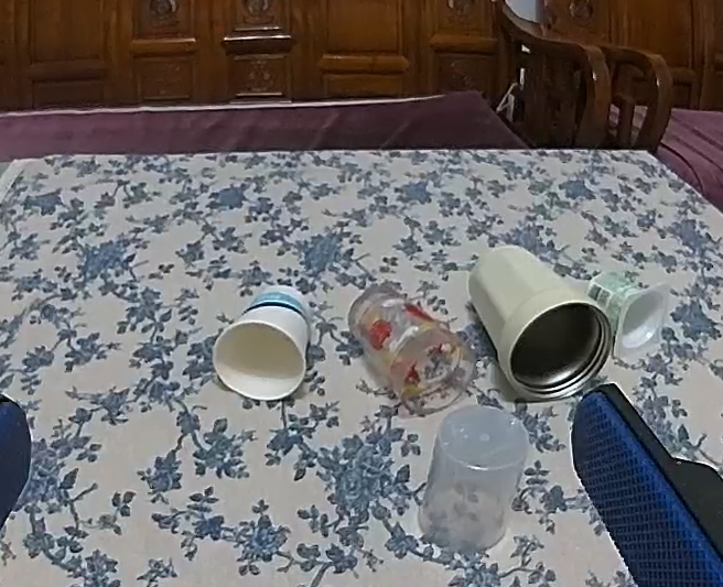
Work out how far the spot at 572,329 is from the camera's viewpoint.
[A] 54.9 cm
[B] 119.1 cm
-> A
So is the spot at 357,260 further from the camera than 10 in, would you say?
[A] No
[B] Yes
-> B
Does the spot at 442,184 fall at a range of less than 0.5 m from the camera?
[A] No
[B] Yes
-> A
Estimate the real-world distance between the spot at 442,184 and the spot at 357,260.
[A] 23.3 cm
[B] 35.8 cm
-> A
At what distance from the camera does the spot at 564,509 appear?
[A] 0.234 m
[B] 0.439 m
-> B
